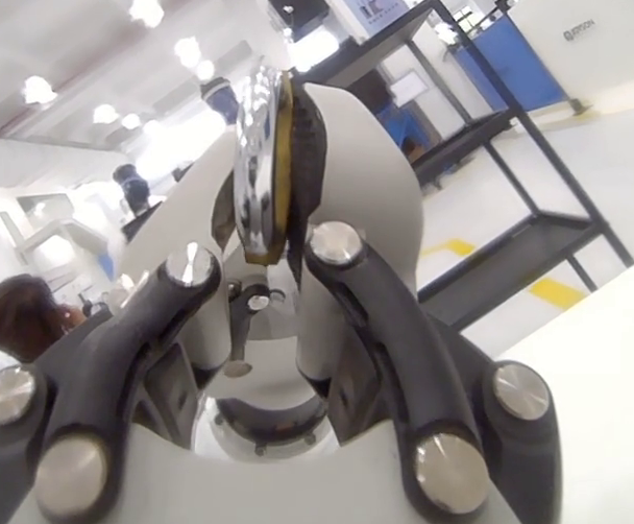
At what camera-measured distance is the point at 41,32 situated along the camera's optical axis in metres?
3.69

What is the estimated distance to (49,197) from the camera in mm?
5018

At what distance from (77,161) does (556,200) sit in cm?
437.7

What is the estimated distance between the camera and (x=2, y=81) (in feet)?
12.99

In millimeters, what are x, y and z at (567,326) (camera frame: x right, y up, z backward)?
(264, -67, -577)

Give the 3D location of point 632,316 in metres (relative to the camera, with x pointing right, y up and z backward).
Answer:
(0.300, -0.052, -0.519)

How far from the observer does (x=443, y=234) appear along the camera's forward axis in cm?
354.7

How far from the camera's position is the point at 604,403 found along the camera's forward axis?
45.2 centimetres

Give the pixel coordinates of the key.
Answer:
(255, 175)

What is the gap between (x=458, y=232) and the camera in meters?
3.40

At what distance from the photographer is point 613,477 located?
1.271ft

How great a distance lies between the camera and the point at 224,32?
16.533 feet
